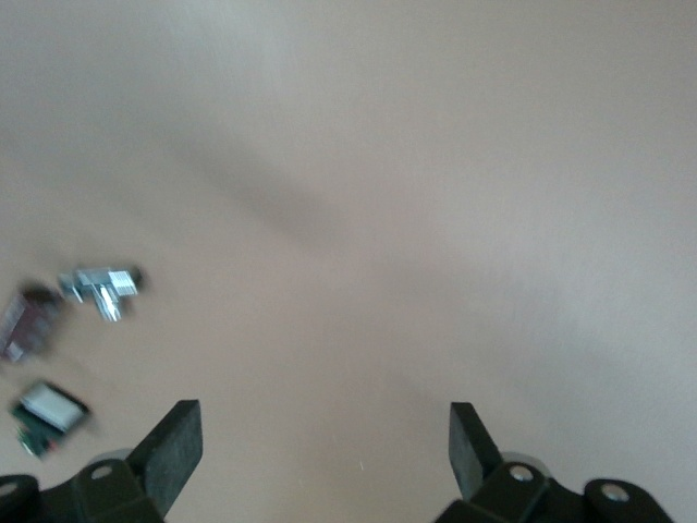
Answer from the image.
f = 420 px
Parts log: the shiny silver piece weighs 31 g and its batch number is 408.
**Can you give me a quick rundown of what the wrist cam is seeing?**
A mostly empty, pale beige surface with a few small items grouped at the left edge: a shiny metal T-shaped piece, a dark reddish-brown block-like object and a dark green item with a pale rectangular top. Two black gripper fingers come in from the bottom. The image is a bit blurry, with soft shadows on the surface.

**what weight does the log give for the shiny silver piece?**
The log lists it at 31 g.

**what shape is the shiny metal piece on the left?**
Roughly a T shape

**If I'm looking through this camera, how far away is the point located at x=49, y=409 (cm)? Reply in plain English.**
Along the camera's viewing axis, the point located at x=49, y=409 is 35.6 centimeters out.

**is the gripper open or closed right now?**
Open, with nothing between the fingers

